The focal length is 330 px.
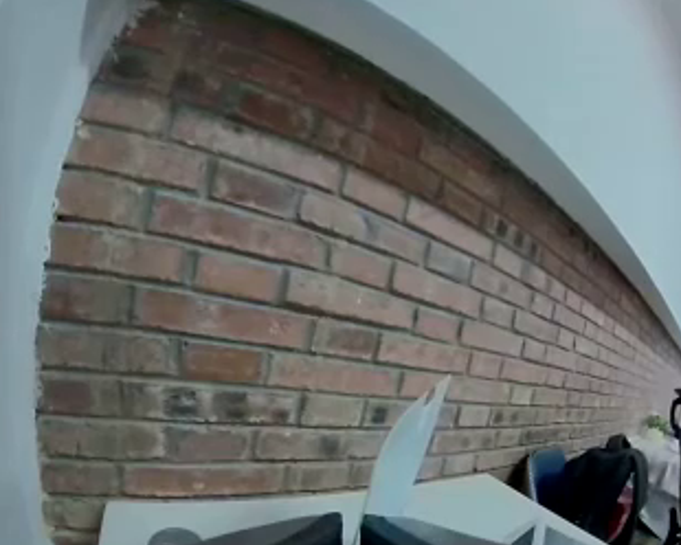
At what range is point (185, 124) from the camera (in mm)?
404

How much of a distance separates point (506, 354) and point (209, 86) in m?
0.760

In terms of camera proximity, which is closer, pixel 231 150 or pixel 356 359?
pixel 231 150

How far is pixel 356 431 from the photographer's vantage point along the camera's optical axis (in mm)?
514

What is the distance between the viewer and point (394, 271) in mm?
552

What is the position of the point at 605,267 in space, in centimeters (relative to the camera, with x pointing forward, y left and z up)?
(97.3, -89.4, 6.4)

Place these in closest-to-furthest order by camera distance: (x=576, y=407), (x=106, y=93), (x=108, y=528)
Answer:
(x=108, y=528), (x=106, y=93), (x=576, y=407)

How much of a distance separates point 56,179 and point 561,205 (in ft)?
3.032

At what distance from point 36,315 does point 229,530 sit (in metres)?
0.371

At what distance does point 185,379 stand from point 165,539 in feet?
0.687

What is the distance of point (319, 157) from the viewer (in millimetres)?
490

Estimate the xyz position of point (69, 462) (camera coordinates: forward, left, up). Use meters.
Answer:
(0.311, 0.360, -0.225)

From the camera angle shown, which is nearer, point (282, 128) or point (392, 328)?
point (282, 128)

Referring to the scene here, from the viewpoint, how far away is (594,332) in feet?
3.138

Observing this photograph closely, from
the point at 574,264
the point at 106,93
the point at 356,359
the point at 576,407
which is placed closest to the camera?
the point at 106,93

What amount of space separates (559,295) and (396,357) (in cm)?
57.3

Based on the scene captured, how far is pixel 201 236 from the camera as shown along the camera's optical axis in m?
0.412

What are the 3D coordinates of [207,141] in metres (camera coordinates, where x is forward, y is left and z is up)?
(0.418, 0.168, 0.173)

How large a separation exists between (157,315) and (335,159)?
1.082ft

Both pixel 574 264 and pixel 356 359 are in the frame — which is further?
pixel 574 264

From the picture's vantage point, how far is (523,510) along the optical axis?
531 mm

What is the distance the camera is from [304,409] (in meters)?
0.470

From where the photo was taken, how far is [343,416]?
50.3 centimetres
